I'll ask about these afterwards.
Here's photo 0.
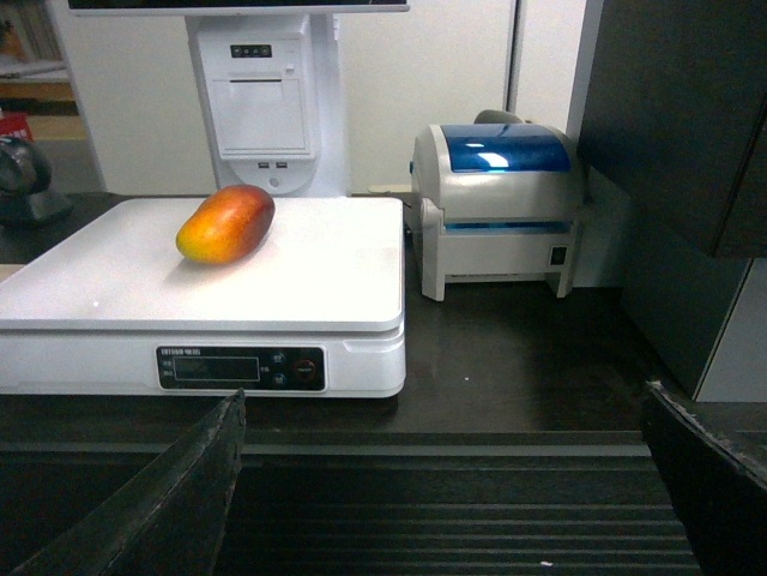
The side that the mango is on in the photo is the left.
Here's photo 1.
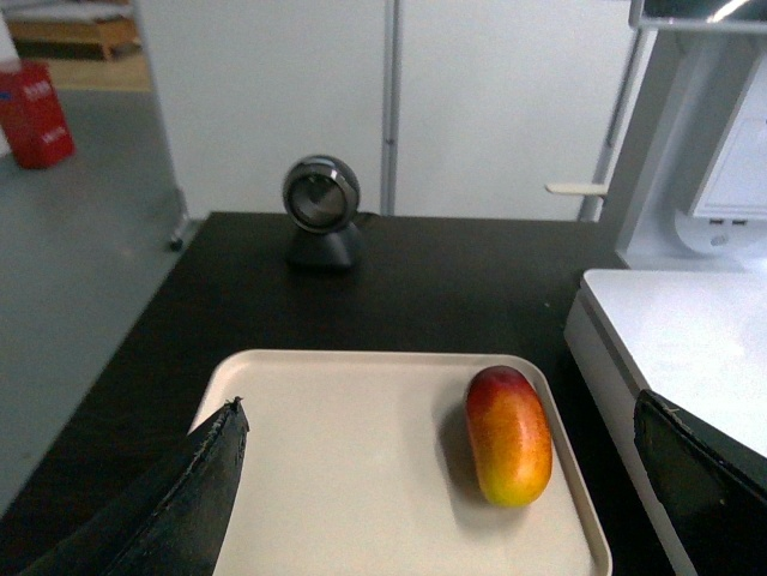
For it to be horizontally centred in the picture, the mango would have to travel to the left.
